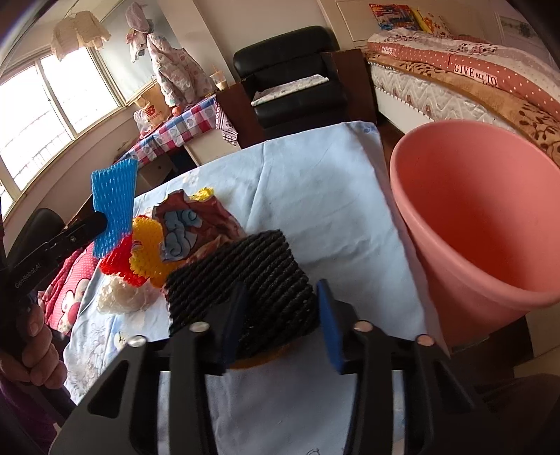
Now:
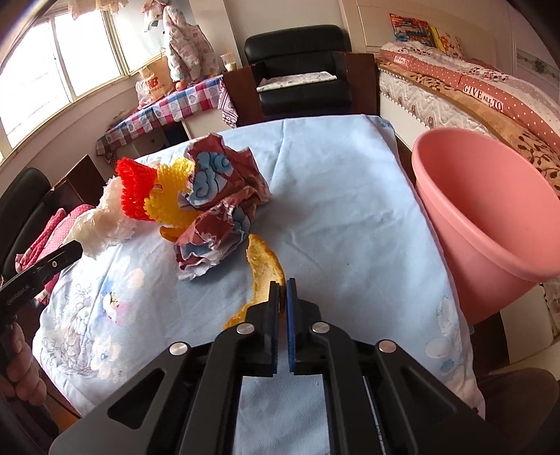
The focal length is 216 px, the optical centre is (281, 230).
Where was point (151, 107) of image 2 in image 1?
[152, 136]
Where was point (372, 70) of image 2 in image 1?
[362, 65]
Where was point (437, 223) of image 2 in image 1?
[420, 247]
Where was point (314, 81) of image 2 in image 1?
[306, 86]
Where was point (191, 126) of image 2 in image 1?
[194, 148]
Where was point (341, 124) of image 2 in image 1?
[320, 138]
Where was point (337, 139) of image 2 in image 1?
[316, 157]
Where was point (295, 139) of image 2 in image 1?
[275, 163]
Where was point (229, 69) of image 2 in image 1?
[221, 88]
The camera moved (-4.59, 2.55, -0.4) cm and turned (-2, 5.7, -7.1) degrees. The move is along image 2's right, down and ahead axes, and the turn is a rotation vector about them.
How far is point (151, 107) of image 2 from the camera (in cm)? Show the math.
Match in image 1: (152, 136)
Lens distortion: too large to triangulate
Depth ≈ 115.0 cm
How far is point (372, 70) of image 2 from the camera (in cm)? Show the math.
Match in image 1: (362, 65)
Lens distortion: too large to triangulate
Depth ≈ 92.8 cm
